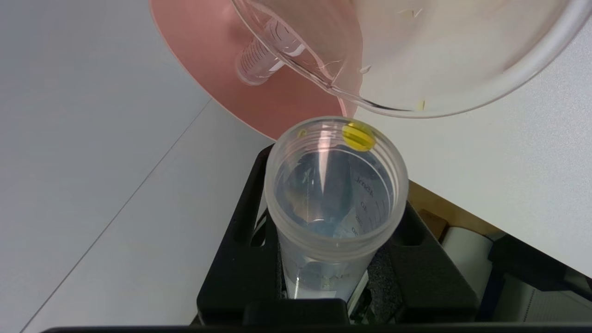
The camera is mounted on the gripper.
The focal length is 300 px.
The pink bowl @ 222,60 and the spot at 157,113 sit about 13.1 centimetres from each other.
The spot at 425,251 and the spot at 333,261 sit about 2.4 centimetres from each other.
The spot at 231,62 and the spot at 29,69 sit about 14.1 centimetres from each other.
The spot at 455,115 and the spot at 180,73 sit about 28.3 centimetres from each other.
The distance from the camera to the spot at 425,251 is 7.7 centimetres.
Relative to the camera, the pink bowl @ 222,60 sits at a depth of 25.0 centimetres.
